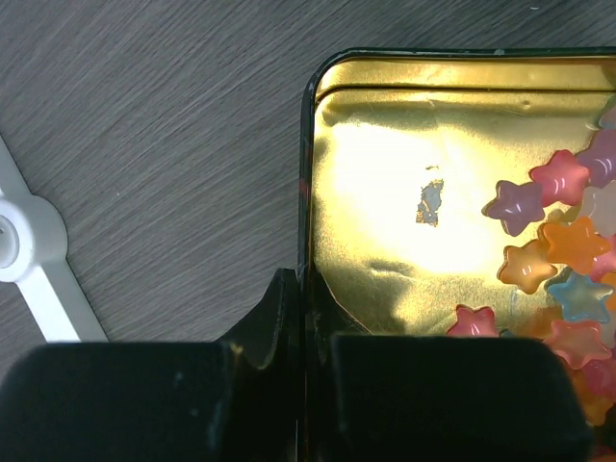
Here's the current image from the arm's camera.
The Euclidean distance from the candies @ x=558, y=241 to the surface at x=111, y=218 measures 251 millimeters.
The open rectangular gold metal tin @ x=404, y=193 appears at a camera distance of 153 millimeters.
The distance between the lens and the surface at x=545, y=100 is 141 millimeters.
